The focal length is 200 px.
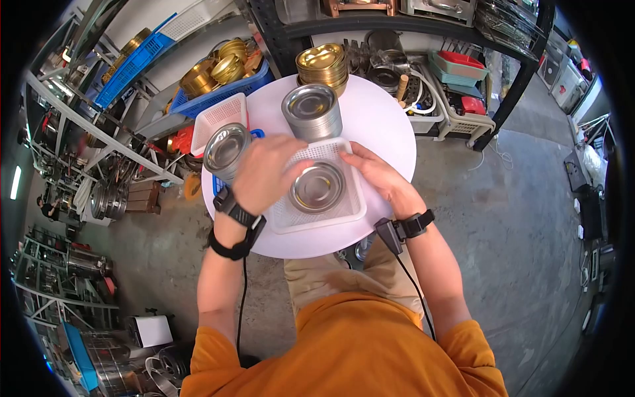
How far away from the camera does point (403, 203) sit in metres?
0.319

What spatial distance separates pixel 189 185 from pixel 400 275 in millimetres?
1576

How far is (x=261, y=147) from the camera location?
10.15 inches

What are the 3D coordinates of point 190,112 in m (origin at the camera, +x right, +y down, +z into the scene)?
(-0.602, -0.425, 0.800)

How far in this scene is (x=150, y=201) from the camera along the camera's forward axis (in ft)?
4.513

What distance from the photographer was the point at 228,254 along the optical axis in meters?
0.272

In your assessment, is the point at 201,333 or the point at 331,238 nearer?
the point at 201,333

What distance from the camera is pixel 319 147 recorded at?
0.405 meters

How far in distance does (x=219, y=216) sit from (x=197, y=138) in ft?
1.222

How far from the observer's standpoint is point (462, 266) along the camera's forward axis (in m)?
0.866

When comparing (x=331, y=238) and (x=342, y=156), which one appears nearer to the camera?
(x=342, y=156)

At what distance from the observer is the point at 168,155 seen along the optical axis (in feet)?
4.662

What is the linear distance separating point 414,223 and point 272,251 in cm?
29.5

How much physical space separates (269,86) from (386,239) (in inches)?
24.13

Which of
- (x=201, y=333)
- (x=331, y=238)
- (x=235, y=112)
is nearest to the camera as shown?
(x=201, y=333)

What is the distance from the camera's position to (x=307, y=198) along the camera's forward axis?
16.81 inches

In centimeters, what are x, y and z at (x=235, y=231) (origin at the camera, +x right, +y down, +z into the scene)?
(-10.4, 4.4, 25.7)

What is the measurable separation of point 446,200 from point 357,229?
923mm

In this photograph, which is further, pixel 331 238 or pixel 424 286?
pixel 331 238

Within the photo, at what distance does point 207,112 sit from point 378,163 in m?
0.530

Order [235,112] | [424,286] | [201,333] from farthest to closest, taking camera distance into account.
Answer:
[235,112] > [424,286] > [201,333]

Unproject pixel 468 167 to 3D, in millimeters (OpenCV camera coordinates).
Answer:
(1004, -197, 1005)

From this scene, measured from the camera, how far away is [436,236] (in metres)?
0.299
